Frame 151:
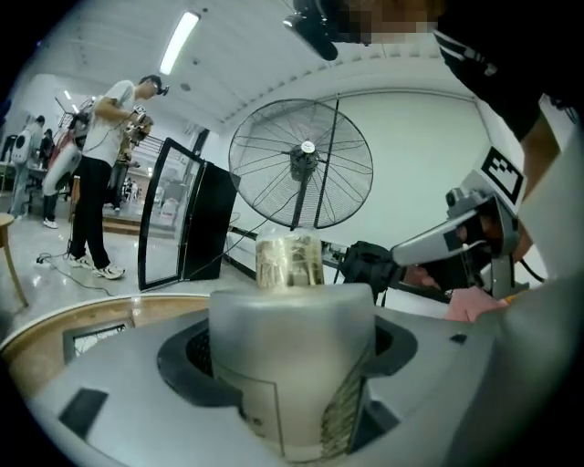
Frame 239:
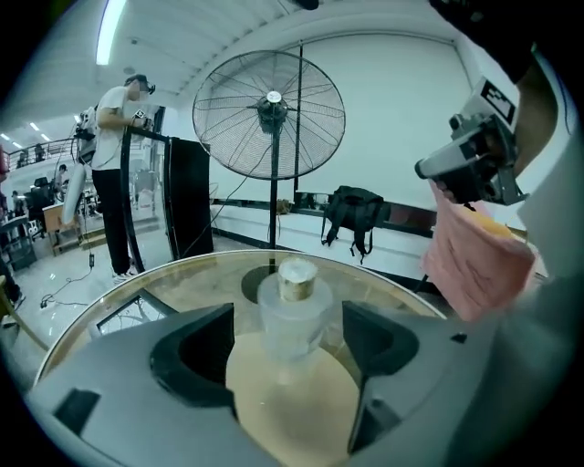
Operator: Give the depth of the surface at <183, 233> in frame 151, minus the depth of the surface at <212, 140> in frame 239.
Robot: 44.9 cm
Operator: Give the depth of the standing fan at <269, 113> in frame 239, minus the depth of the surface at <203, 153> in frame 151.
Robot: -299.0 cm
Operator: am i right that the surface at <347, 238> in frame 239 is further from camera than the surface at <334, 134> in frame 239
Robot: yes
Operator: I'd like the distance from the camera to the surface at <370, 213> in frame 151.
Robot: 117.9 cm
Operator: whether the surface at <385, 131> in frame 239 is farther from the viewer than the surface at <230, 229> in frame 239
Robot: no
